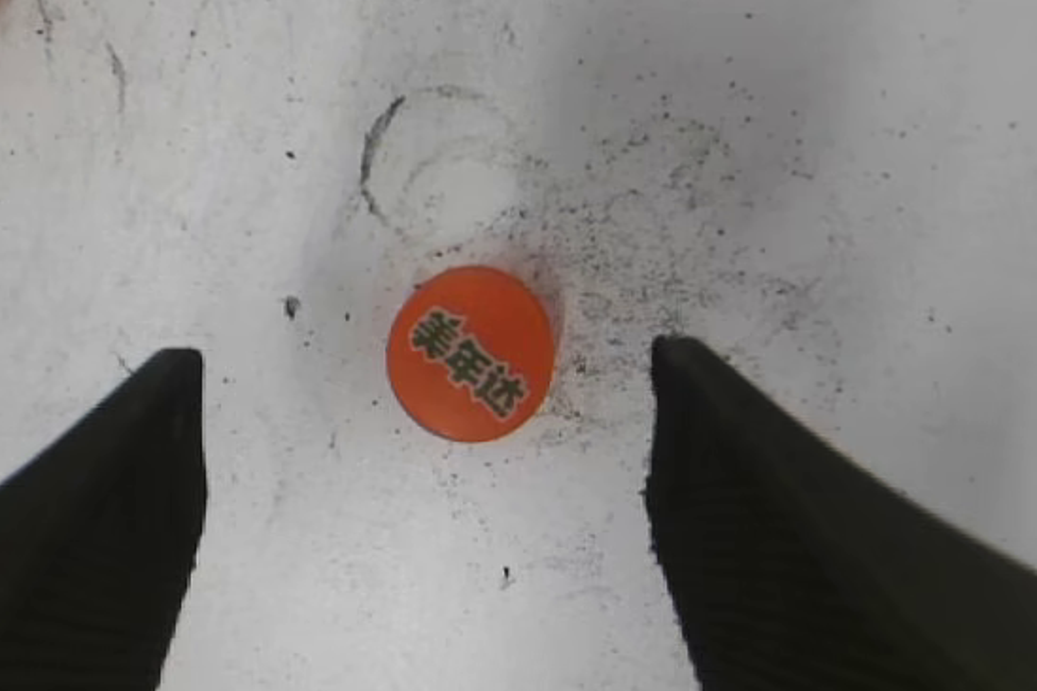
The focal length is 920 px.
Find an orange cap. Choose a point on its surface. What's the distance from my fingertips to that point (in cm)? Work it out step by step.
Where the fingertips would meet: pixel (427, 419), depth ≈ 12.1 cm
Orange cap: pixel (473, 340), depth ≈ 15.7 cm
Forward = object depth − fingertip depth = 15.7 − 12.1 = 3.6 cm
Right of the fingertips ≈ 0.7 cm
Down from the fingertips ≈ -0.6 cm
Straight-line distance = √(forward² + right² + down²) = √(3.6² + 0.7² + (-0.6)²) = 3.7 cm
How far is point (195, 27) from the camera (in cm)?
17.3
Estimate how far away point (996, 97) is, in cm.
15.5
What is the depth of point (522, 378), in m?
0.16
